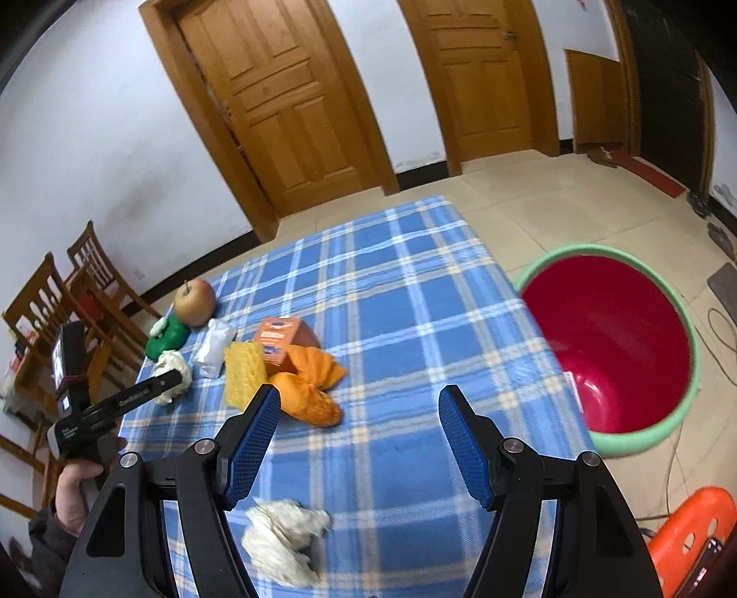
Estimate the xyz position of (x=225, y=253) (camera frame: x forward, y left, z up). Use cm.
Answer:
(184.8, 98.4, 44.2)

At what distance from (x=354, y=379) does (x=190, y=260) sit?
2102 mm

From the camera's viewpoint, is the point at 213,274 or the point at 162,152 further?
the point at 213,274

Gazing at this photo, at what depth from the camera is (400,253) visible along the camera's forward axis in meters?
0.339

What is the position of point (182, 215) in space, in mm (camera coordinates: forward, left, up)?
(1578, 1227, 675)

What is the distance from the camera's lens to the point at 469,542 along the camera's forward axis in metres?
0.126

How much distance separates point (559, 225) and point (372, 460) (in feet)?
4.525

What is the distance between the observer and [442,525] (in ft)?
0.458

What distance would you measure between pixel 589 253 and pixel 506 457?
32.5cm

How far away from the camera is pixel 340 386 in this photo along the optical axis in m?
0.240

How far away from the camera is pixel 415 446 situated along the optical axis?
0.185 meters

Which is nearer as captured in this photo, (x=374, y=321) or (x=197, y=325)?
(x=374, y=321)

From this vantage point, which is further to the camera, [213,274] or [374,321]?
[213,274]

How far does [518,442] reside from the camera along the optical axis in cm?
7.2

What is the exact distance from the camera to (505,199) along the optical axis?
1321mm

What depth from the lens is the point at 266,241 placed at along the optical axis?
1.838 meters

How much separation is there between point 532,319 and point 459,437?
17.7cm

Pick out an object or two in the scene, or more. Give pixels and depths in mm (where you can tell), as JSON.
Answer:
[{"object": "orange stool", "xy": [686, 533]}, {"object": "orange cloth", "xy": [313, 382], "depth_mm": 221}]
